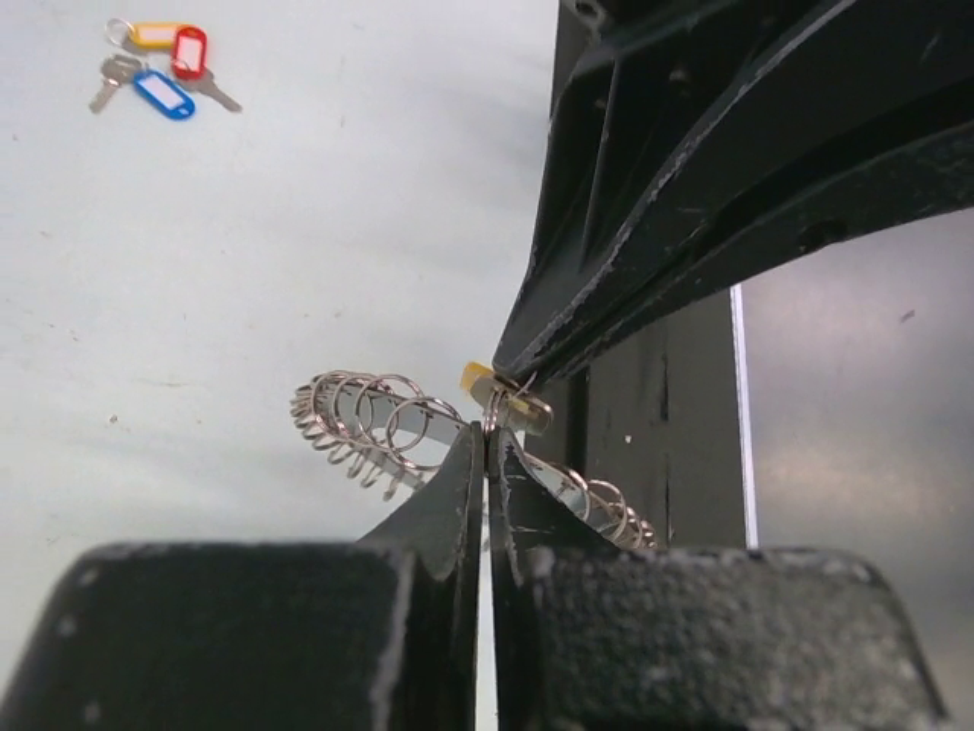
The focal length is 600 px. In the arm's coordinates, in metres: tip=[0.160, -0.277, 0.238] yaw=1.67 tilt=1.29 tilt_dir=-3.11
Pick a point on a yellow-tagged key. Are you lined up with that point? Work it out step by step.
Yellow-tagged key: pixel (528, 414)
Where the gripper would land if lowered straight down: (409, 545)
Offset right in the image: about 0.013 m
Offset up in the image: about 0.010 m
Image right, in the arm's axes = (cos(yaw), sin(yaw)) = (cos(1.67), sin(1.67)) = (-0.099, 0.995)
Image up, in the arm's axes = (-sin(yaw), cos(yaw)) = (-0.995, -0.099)
Move = offset right * image right + offset up * image up = 0.013 * (-0.099, 0.995) + 0.010 * (-0.995, -0.099) = (-0.011, 0.012) m
Target = tip + move = (0.160, -0.277) + (-0.011, 0.012) = (0.149, -0.265) m
Length of the move = sqrt((-0.011)^2 + 0.012^2) = 0.016 m
Lined up (within 0.02 m)? 0.016 < 0.02, so yes
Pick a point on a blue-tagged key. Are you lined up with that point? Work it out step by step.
Blue-tagged key: pixel (154, 84)
Where the gripper would land if lowered straight down: (409, 545)
Offset right in the image: about -0.201 m
Offset up in the image: about 0.316 m
Image right, in the arm's axes = (cos(yaw), sin(yaw)) = (cos(1.67), sin(1.67)) = (-0.099, 0.995)
Image up, in the arm's axes = (-sin(yaw), cos(yaw)) = (-0.995, -0.099)
Move = offset right * image right + offset up * image up = -0.201 * (-0.099, 0.995) + 0.316 * (-0.995, -0.099) = (-0.295, -0.231) m
Target = tip + move = (0.160, -0.277) + (-0.295, -0.231) = (-0.135, -0.508) m
Length of the move = sqrt((-0.295)^2 + (-0.231)^2) = 0.375 m
Lined up (within 0.02 m)? 0.375 >= 0.02, so no
